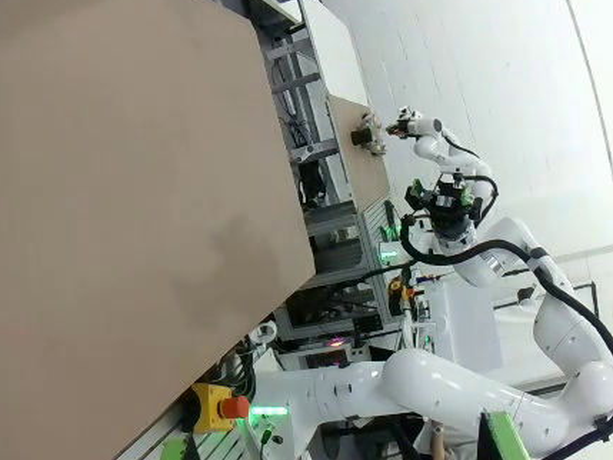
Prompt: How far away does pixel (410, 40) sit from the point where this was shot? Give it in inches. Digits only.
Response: 152.9

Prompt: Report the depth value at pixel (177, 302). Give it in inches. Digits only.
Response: 24.9

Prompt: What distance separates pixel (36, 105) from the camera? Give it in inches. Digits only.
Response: 18.1

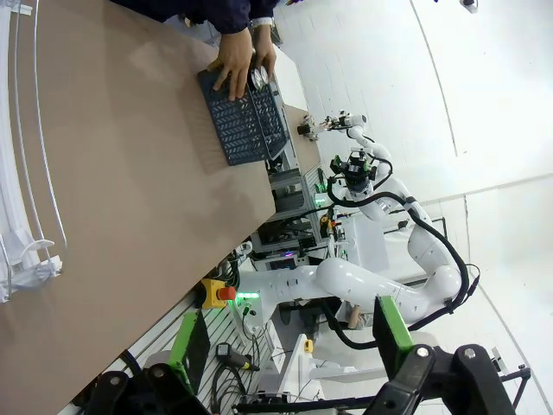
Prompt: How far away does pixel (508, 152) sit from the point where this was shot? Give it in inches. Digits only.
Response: 126.4

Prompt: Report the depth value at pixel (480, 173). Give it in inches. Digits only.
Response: 134.2

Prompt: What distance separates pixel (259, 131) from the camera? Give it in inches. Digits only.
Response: 30.9

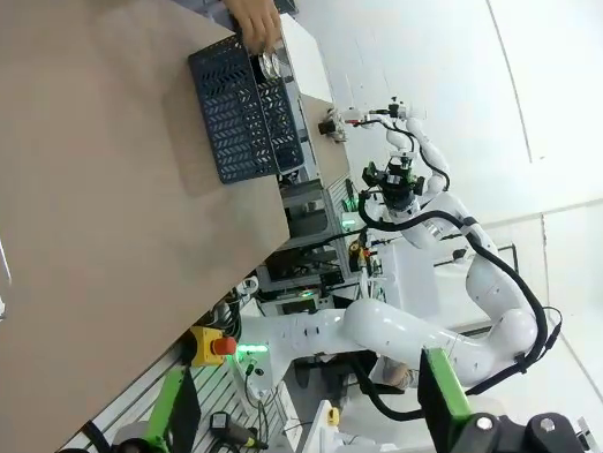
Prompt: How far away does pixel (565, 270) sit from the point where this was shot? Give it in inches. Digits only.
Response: 141.3

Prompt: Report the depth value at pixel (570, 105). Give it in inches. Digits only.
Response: 131.2

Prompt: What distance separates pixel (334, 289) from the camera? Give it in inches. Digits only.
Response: 119.5

